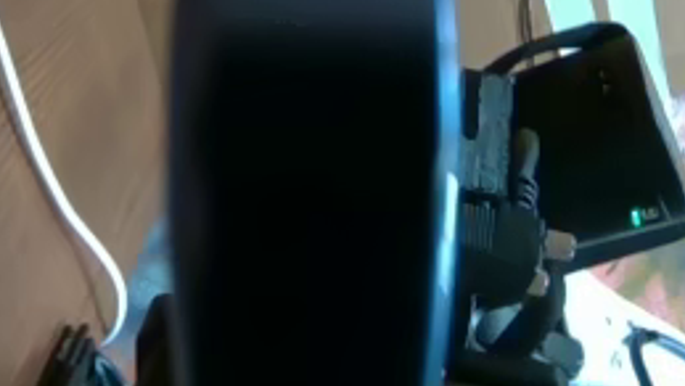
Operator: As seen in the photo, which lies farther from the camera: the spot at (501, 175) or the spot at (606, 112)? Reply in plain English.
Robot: The spot at (606, 112) is further.
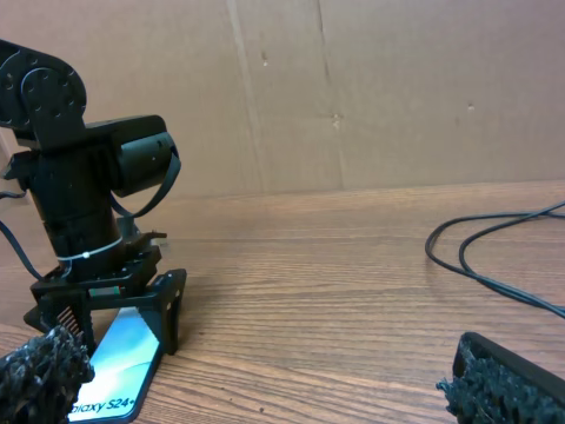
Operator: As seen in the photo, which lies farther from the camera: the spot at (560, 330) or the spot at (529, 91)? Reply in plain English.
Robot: The spot at (529, 91) is further.
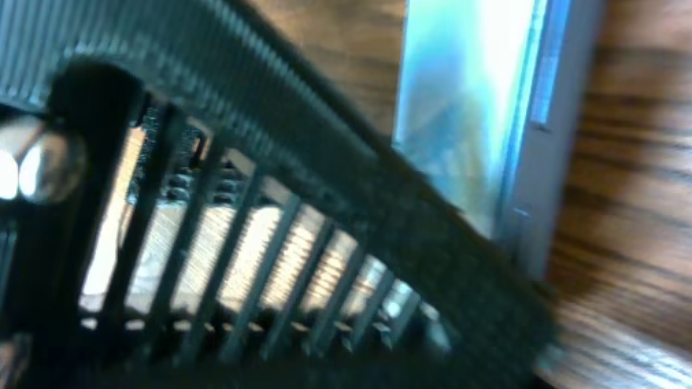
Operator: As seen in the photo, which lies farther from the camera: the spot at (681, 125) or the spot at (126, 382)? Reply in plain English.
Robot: The spot at (681, 125) is further.
